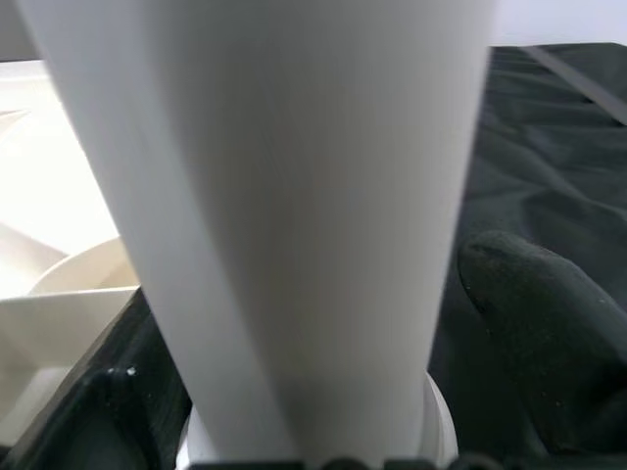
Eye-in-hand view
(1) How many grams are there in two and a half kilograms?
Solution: There are 2,500 grams in two and a half kilograms.
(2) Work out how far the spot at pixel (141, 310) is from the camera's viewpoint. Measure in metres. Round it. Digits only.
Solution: 0.07
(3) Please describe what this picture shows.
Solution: A large, smooth, pale grey rounded object fills the middle of the view between two dark gripper fingers, with white containers on the left and a wrinkled black covering on the right.
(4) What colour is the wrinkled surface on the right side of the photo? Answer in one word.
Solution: Black
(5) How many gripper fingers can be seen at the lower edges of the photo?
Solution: Two fingers
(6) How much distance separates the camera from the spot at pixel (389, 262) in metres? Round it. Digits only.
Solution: 0.06
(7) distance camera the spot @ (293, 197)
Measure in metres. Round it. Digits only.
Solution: 0.05
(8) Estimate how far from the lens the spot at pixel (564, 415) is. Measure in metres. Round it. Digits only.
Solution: 0.06
